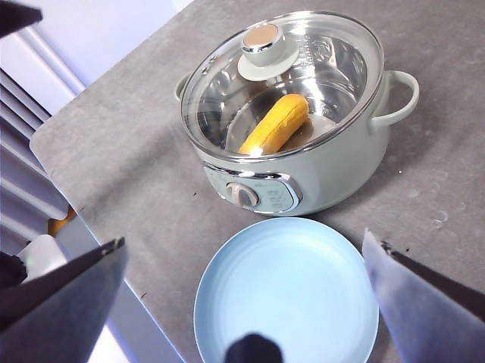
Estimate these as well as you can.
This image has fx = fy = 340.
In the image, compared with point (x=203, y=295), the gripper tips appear higher.
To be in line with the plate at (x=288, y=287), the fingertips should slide 5 centimetres right.
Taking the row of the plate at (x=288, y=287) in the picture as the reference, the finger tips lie above it.
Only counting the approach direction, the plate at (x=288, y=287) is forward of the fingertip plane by 21 centimetres.
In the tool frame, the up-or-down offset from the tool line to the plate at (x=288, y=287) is 18 centimetres down.
